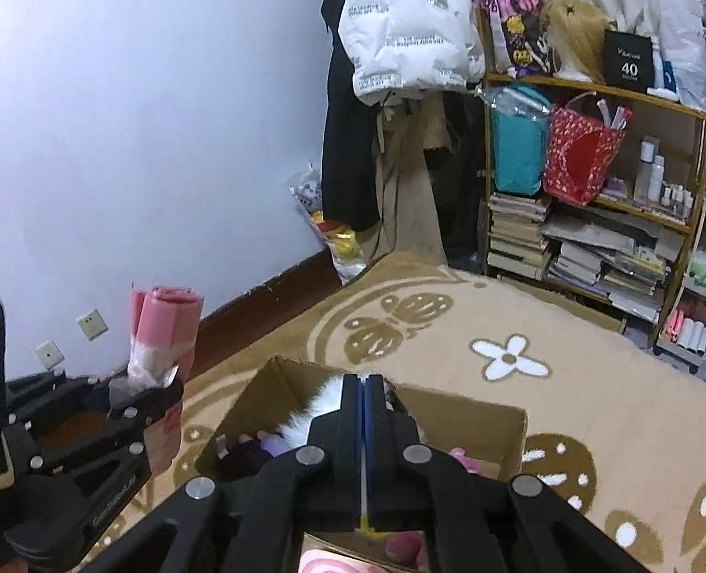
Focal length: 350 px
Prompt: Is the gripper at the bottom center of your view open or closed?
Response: It looks closed, with its two fingers together.

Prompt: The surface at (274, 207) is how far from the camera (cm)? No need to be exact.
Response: 124 centimeters

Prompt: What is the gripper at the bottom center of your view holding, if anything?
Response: Nothing that can be seen.

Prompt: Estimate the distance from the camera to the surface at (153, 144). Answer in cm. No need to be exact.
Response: 89 centimeters

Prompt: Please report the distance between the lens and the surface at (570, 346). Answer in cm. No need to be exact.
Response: 42 centimeters

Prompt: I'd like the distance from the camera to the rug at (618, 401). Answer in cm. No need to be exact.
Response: 33 centimeters

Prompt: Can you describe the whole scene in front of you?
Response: A cardboard box with soft toys and other items in it sits on a tan surface patterned with flowers and a butterfly. Behind it, clothes hang by a pale wall next to a shelf crowded with books, bags and bottles. Black gripper parts are in the foreground, and another gripper on the left holds a pink rolled-up item.

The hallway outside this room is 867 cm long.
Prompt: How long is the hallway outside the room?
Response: The hallway is 867 cm long.

